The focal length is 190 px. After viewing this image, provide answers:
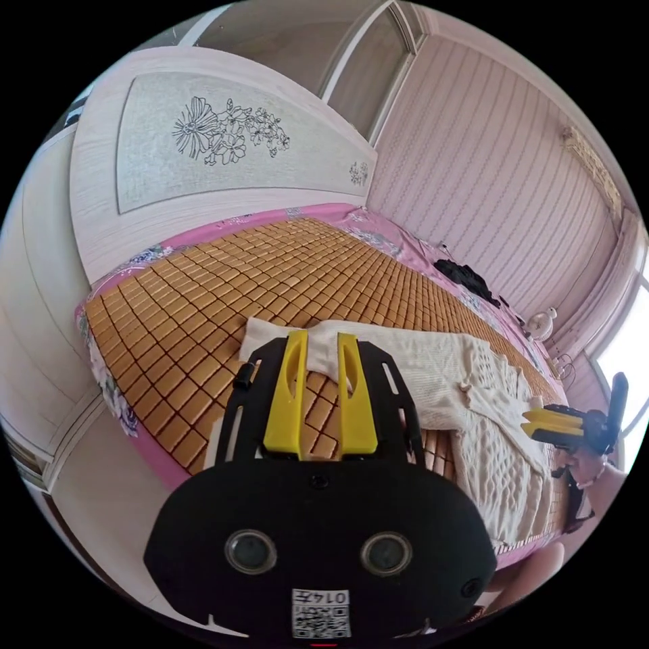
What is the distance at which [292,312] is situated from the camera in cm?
38.4

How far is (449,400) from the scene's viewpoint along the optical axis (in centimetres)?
32.7

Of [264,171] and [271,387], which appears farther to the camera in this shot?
[264,171]

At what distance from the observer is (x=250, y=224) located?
0.62 meters

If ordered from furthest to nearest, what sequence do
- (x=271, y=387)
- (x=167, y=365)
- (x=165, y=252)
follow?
(x=165, y=252) > (x=167, y=365) > (x=271, y=387)

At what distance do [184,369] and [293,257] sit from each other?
0.43 m

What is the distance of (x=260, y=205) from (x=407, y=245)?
1.04 metres

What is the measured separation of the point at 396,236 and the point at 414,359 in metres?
1.25

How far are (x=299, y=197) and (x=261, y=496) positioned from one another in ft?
3.69

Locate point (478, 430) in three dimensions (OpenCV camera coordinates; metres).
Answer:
(0.330, 0.214, 0.302)

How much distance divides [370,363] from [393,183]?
7.558 feet

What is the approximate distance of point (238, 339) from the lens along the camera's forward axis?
30.3 cm

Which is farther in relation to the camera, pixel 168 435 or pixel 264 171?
pixel 264 171

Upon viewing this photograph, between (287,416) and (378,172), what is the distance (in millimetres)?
2383

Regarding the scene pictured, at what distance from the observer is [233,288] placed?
379 mm

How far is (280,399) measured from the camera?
0.08m

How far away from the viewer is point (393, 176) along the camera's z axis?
5.111 ft

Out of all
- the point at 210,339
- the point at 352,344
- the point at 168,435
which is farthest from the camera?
the point at 210,339

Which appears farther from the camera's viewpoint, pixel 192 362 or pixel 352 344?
pixel 192 362

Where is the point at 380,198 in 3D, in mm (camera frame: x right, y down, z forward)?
(593, -1465, 1764)

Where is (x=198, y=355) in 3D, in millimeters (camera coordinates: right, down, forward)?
(-200, 37, 258)

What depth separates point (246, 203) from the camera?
23.85 inches

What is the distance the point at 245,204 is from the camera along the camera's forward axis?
1.989ft
